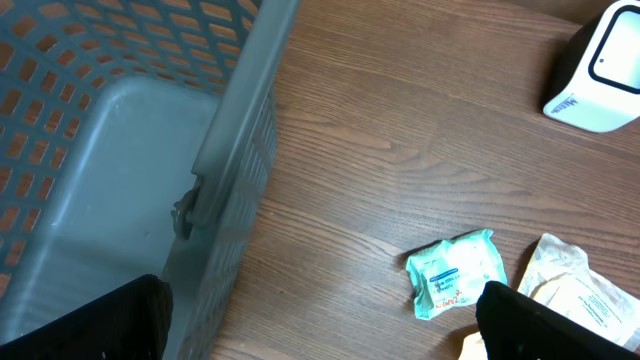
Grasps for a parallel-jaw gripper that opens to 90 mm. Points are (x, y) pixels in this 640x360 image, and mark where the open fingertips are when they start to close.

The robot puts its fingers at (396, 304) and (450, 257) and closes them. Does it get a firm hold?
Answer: No

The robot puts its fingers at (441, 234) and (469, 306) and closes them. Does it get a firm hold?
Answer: Yes

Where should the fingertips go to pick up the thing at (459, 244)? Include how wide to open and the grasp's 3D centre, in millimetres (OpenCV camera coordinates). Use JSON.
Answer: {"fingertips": [[439, 234], [462, 310]], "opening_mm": 90, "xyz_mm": [153, 107, 381]}

